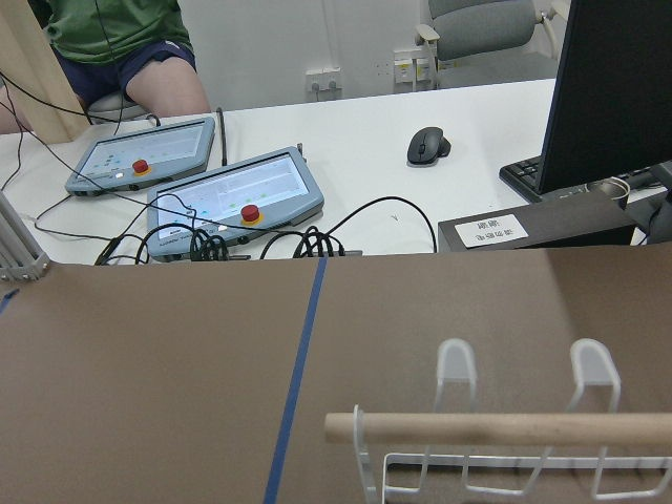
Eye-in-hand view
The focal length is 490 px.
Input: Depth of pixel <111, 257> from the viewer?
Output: 737 mm
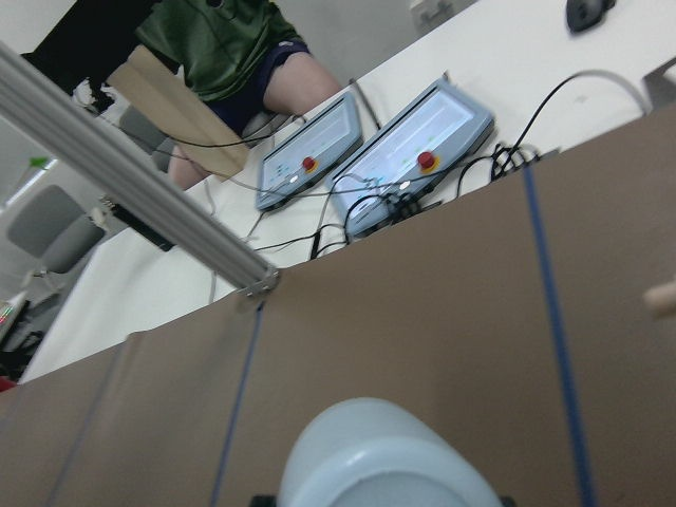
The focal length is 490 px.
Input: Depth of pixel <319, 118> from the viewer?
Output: 1062 mm
